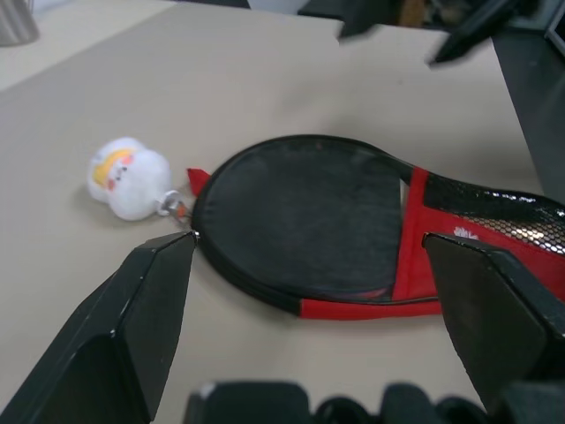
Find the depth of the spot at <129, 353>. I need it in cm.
6.1 centimetres
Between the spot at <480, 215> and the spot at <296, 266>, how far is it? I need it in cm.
15.0 centimetres
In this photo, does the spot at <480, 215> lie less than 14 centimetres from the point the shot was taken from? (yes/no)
No
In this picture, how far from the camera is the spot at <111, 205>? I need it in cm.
26.2 centimetres
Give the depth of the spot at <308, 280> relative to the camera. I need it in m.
0.222 metres
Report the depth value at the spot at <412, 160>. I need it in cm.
33.9 centimetres
